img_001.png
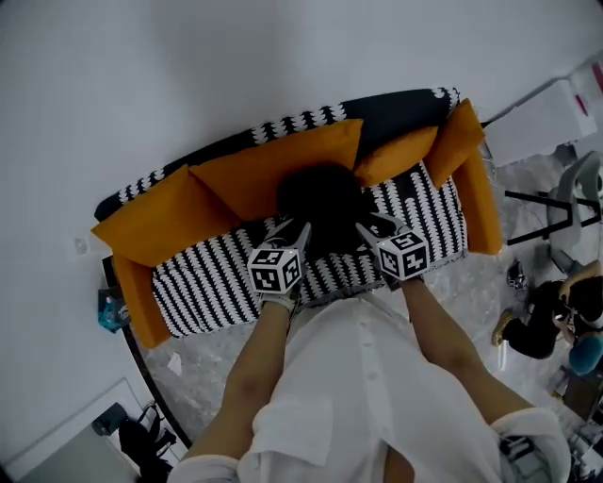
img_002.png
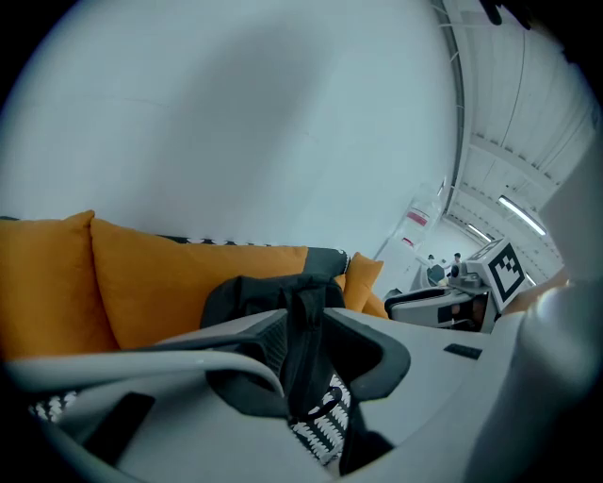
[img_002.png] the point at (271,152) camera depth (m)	0.329
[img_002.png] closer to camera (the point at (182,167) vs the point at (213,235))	point at (182,167)
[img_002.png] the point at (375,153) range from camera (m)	0.524
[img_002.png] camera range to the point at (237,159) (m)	0.296
